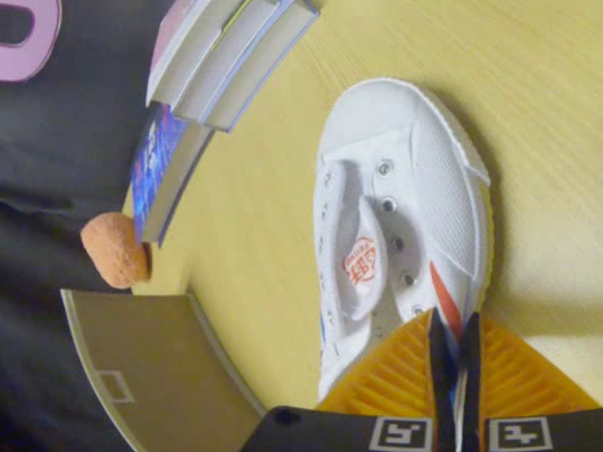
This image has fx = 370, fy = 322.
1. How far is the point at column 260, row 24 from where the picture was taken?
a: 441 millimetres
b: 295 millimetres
b
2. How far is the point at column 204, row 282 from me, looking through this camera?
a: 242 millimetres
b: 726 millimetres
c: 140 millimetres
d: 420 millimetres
d
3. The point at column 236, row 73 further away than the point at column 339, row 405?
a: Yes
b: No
a
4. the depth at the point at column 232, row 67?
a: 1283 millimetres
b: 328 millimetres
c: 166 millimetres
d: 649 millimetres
b
